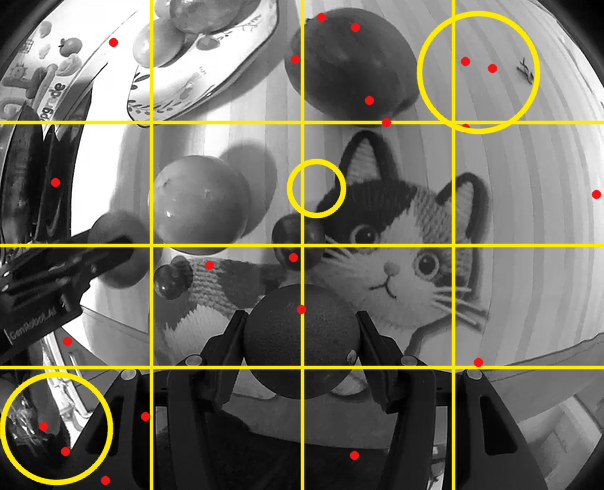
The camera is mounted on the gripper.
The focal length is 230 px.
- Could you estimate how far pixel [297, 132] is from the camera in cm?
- Estimated at 12.9 cm.
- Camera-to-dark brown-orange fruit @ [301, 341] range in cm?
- The depth is 8.2 cm.
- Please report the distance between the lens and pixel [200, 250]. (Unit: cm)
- Depth: 11.0 cm.
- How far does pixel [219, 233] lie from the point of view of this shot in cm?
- Maybe 10.7 cm.
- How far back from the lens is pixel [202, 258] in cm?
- The camera is 15.5 cm from pixel [202, 258].
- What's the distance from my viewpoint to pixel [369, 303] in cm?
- Pixel [369, 303] sits about 12.7 cm away.
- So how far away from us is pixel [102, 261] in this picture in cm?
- About 10.7 cm from the camera.
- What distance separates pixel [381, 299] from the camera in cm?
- Looks like 12.5 cm.
